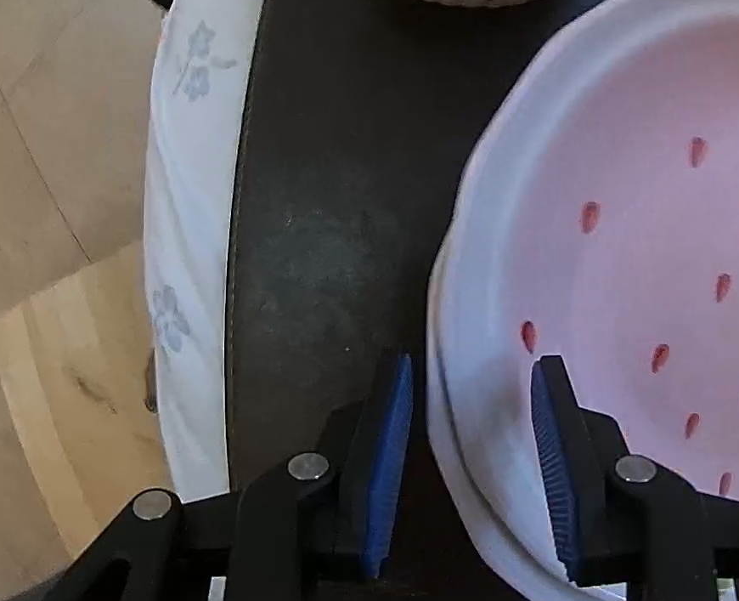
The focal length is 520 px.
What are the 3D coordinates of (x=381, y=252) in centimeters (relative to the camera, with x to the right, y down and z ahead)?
(0.4, -1.5, 16.2)

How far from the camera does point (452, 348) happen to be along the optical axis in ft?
0.371

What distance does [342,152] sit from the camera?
16.3cm

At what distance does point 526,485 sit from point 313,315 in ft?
0.268

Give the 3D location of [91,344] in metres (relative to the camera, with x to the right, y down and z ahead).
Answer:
(-0.317, 0.057, 0.533)

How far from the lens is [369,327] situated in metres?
0.162

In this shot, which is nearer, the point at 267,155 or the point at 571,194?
the point at 571,194

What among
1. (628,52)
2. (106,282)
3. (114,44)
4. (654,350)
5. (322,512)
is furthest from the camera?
(114,44)

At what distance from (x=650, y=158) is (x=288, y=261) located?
11.3cm

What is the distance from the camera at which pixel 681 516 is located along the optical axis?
6.0cm

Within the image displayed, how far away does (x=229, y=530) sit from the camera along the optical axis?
7.7cm

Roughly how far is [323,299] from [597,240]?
3.30 inches

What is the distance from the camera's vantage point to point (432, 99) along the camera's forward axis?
15.9 centimetres

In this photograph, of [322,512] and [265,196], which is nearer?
[322,512]

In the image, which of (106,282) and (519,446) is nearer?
(519,446)

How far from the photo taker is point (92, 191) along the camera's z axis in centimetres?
68.3

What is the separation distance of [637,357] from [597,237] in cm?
3.8

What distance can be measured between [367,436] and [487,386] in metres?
0.036

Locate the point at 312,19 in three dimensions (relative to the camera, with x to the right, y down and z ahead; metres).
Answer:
(-0.023, -0.096, 0.163)

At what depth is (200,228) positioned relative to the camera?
0.561ft

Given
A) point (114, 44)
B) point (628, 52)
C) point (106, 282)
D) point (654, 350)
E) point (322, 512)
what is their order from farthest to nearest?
1. point (114, 44)
2. point (106, 282)
3. point (654, 350)
4. point (628, 52)
5. point (322, 512)

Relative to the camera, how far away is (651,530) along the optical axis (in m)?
0.059

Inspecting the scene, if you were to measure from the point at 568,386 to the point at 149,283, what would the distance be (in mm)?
146
